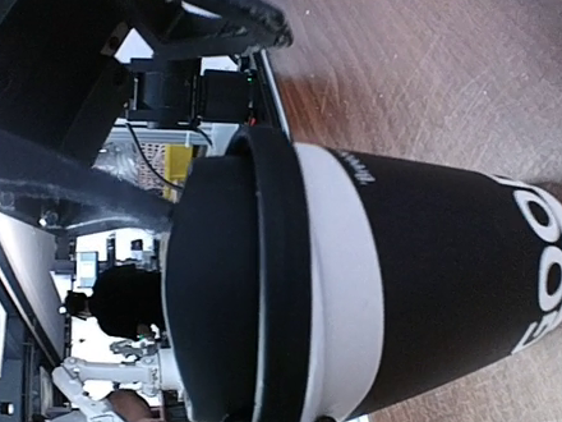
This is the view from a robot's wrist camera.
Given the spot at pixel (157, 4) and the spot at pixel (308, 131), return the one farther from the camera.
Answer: The spot at pixel (308, 131) is deeper.
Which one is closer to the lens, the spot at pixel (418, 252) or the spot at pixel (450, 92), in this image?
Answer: The spot at pixel (418, 252) is closer.
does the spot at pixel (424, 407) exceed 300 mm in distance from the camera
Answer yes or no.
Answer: no
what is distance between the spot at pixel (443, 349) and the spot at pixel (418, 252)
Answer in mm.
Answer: Just about 25 mm.
